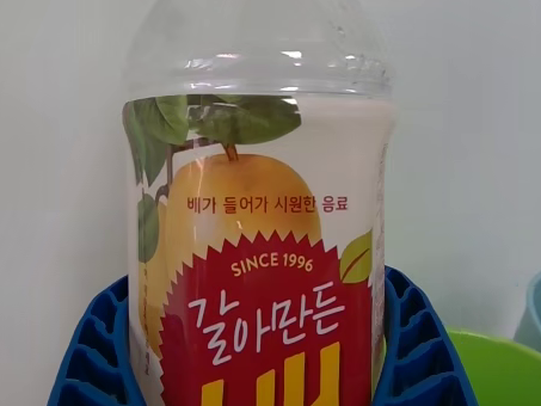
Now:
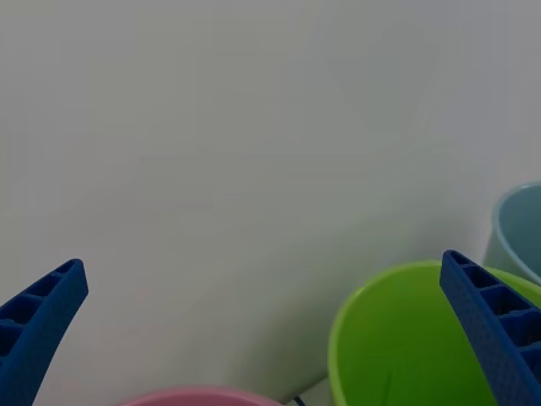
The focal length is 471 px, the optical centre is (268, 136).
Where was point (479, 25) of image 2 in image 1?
[507, 101]
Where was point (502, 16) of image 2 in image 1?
[530, 95]
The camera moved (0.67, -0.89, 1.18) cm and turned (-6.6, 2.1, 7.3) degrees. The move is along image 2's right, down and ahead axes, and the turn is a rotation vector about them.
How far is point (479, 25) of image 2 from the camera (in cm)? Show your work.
In image 1: (507, 101)
Lens distortion: small
With the camera's turn undone = (507, 101) rotated by (6.6, -2.1, -7.3) degrees = (480, 18)
Parallax in y = 18 − 25 = -7 px, too small to triangulate
Depth by eye ≈ 40.1 cm
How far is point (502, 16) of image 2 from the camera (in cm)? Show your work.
In image 1: (530, 95)
Lens distortion: small
With the camera's turn undone = (530, 95) rotated by (6.6, -2.1, -7.3) degrees = (502, 9)
Parallax in y = 9 − 16 = -7 px, too small to triangulate
Depth by eye ≈ 41.1 cm
